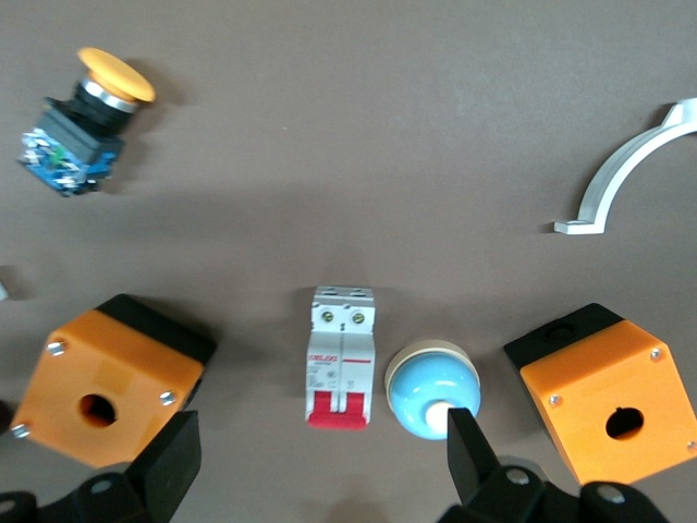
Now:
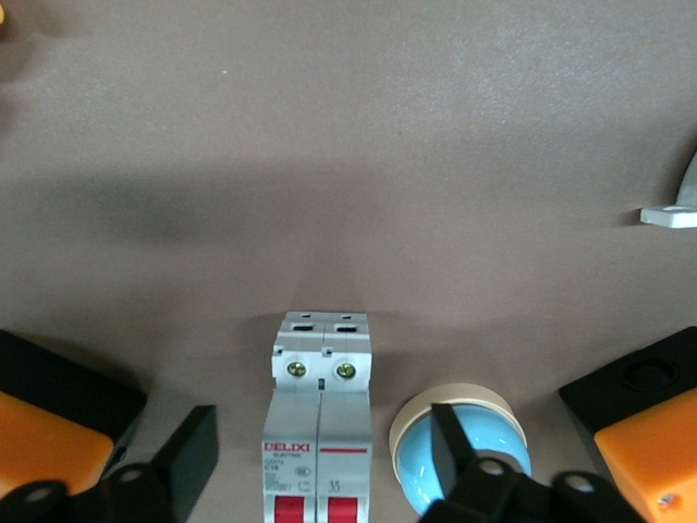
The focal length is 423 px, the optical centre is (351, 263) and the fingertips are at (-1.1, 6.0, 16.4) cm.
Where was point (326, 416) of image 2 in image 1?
[346, 343]
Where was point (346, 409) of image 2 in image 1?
[359, 340]
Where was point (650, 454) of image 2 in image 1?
[550, 376]
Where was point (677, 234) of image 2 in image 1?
[579, 239]
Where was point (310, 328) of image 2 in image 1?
[335, 294]
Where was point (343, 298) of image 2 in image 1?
[356, 277]
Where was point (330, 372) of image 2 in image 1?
[348, 318]
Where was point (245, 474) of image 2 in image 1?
[287, 403]
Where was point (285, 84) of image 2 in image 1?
[323, 137]
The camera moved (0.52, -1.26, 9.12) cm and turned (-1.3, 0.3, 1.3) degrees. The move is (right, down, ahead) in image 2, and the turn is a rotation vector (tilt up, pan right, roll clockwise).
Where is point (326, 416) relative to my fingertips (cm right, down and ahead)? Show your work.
In image 1: (346, 343)
Lens distortion: small
With the camera's turn undone = (346, 343) rotated by (1.3, -0.3, -1.3) degrees = (346, 333)
Disparity in y = 333 - 416 = -83 px
Pixels from centre = 333 - 263 = 70 px
Depth = (focal length * move down - pixels from centre * move ahead) / disparity = (423 * (-1.26) - 70 * 9.12) / (-83) = (-532.98 - 638.4) / (-83) = -1171.38 / (-83) = 14.1 cm
Right of the camera = (x - centre x) * depth / focal length = (326 - 351) * 14.1 / 423 = -0.8 cm
Down from the camera = (y - centre y) * depth / focal length = (416 - 263) * 14.1 / 423 = 5.1 cm
Offset = (right, down, depth) - fingertips = (-0.8, 5.1, 14.1) - (-1.1, 6.0, 16.4) = (0.3, -0.9, -2.3) cm
If I closed now, would that point be between the fingertips? maybe
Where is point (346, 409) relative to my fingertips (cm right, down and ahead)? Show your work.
In image 1: (359, 340)
Lens distortion: small
With the camera's turn undone = (359, 340) rotated by (1.3, -0.3, -1.3) degrees = (358, 330)
Disparity in y = 330 - 409 = -79 px
Pixels from centre = 330 - 263 = 67 px
Depth = (focal length * move down - pixels from centre * move ahead) / disparity = (423 * (-1.26) - 67 * 9.12) / (-79) = (-532.98 - 611.04) / (-79) = -1144.02 / (-79) = 14.5 cm
Right of the camera = (x - centre x) * depth / focal length = (346 - 351) * 14.5 / 423 = -0.2 cm
Down from the camera = (y - centre y) * depth / focal length = (409 - 263) * 14.5 / 423 = 5.0 cm
Offset = (right, down, depth) - fingertips = (-0.2, 5.0, 14.5) - (-1.1, 6.0, 16.4) = (0.9, -1.0, -1.9) cm
If I closed now, would that point be between the fingertips? maybe
